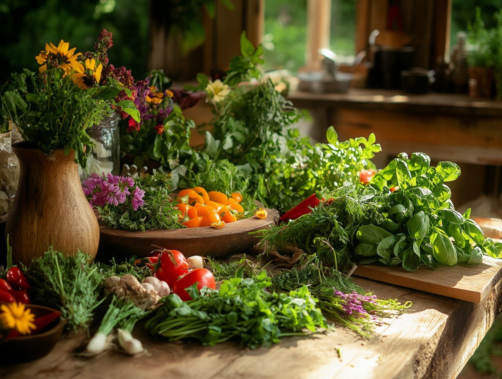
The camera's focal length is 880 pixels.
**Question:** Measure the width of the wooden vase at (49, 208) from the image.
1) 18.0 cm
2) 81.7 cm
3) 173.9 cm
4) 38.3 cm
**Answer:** 1

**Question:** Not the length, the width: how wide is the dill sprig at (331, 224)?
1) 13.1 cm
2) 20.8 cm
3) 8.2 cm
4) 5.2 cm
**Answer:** 1

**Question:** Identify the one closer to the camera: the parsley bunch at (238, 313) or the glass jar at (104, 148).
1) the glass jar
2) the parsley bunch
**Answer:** 2

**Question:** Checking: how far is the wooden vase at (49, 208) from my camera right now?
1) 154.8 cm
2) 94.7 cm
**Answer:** 1

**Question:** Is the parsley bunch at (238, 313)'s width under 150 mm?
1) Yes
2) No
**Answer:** 1

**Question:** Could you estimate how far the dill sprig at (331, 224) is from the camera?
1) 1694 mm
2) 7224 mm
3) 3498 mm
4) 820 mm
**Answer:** 1

